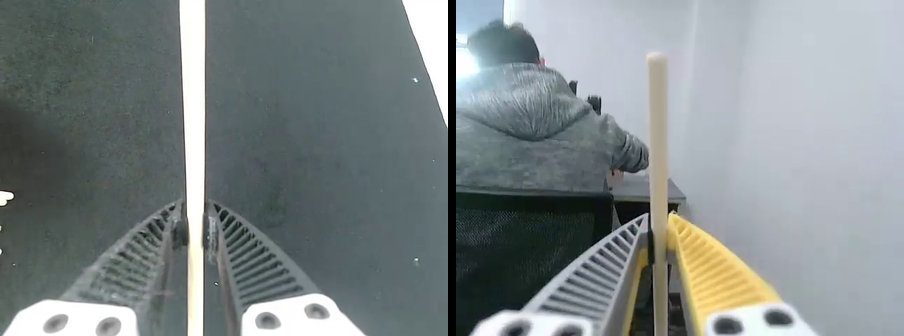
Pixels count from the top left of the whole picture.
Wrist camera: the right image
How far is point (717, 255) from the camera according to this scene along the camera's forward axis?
10.1cm

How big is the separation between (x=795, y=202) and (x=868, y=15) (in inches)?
22.14

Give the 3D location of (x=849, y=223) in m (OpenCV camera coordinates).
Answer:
(0.460, 0.152, 0.831)

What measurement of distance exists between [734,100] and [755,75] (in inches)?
7.44

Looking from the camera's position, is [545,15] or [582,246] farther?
[545,15]

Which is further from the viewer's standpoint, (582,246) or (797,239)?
(797,239)

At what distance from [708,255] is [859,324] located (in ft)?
2.932

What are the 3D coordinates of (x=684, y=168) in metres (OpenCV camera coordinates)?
(0.056, 0.016, 1.556)

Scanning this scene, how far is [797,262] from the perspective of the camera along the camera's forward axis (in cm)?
100.8

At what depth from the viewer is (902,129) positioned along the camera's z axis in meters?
0.704

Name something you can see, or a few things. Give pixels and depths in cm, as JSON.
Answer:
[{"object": "raised chopstick", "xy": [656, 140], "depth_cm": 10.9}]

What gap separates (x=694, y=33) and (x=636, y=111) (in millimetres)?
475

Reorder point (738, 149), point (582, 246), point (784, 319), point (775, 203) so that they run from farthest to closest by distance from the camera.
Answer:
point (738, 149), point (775, 203), point (582, 246), point (784, 319)

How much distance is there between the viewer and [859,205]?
0.801 meters

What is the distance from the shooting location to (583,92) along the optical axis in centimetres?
153.0

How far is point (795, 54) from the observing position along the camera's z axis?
108.2 centimetres

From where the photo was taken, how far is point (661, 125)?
107 millimetres

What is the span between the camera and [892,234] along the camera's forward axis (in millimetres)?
716
